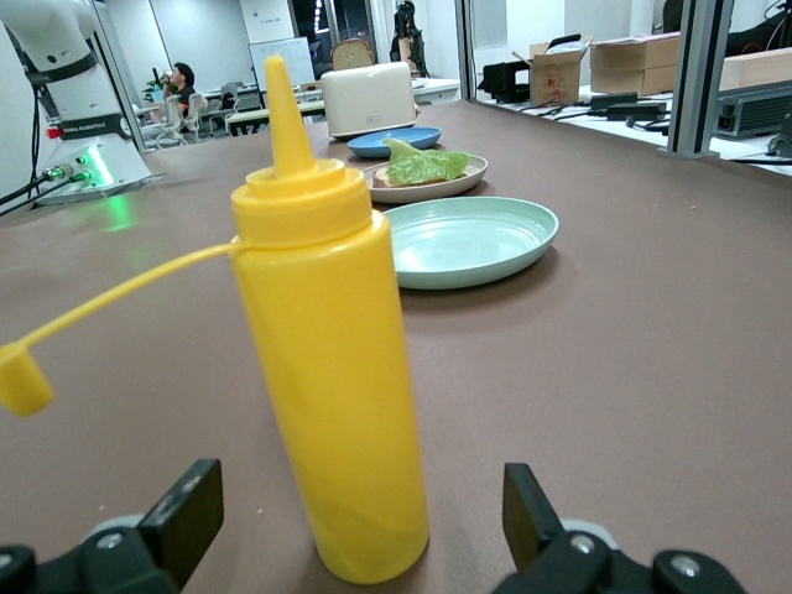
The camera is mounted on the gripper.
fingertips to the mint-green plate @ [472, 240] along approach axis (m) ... 0.311
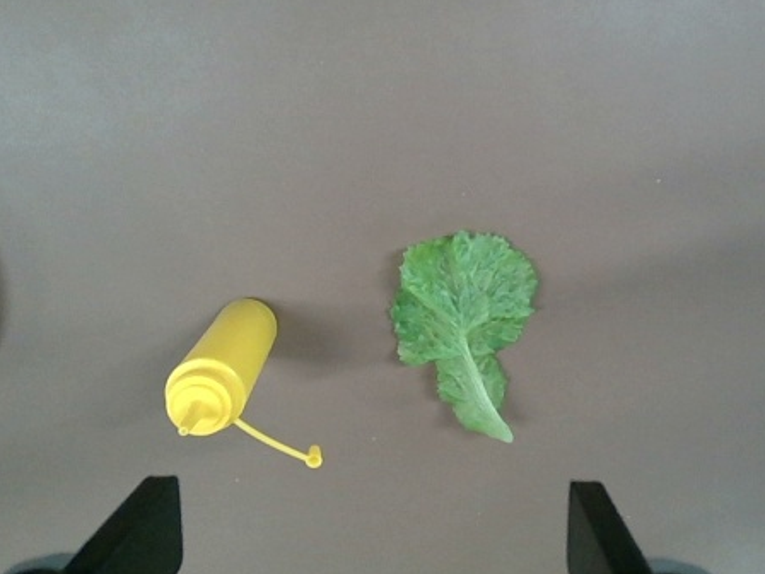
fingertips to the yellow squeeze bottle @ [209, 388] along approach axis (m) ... 0.215
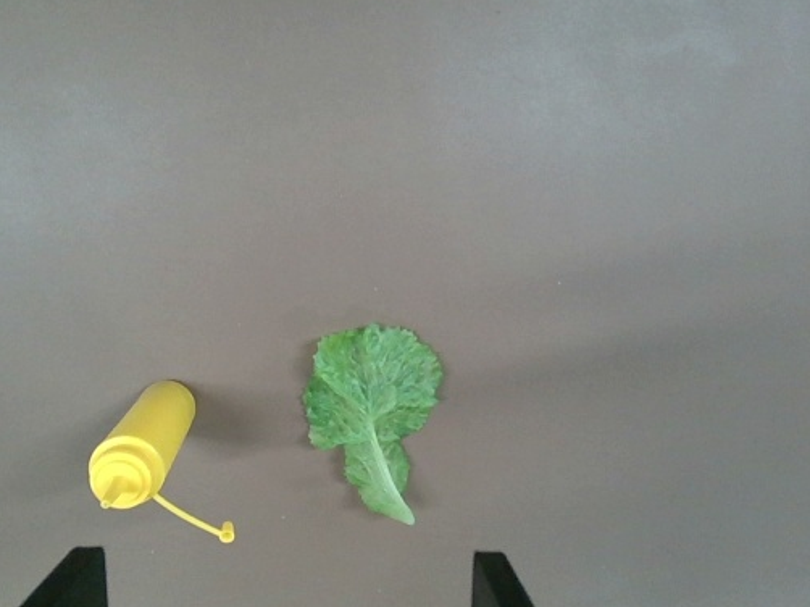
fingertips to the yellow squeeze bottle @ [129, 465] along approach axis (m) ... 0.215
